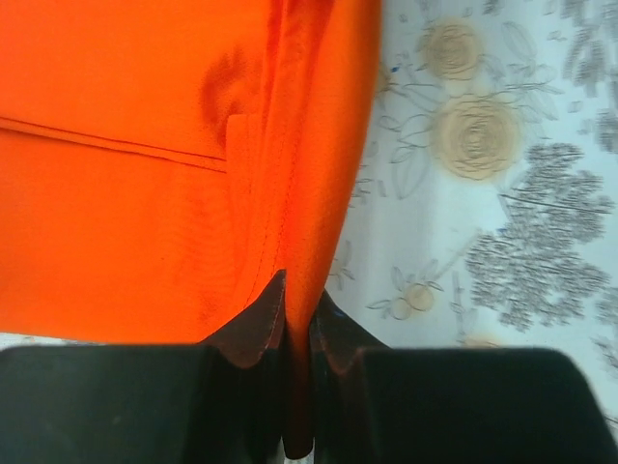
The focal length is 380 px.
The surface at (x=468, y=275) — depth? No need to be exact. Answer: It's about 0.17 m away.
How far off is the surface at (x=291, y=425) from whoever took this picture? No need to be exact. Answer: 0.09 m, roughly.
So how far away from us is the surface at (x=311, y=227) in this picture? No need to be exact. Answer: Close to 0.14 m.
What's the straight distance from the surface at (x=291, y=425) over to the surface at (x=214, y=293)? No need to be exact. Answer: That's roughly 0.09 m.
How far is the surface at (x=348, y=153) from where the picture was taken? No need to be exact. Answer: Somewhere near 0.15 m.
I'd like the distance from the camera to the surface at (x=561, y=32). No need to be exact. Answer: Its depth is about 0.17 m.
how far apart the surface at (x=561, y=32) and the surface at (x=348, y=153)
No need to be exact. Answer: That's roughly 0.12 m.
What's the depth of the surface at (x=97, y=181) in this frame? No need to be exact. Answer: The camera is 0.18 m from the surface at (x=97, y=181).
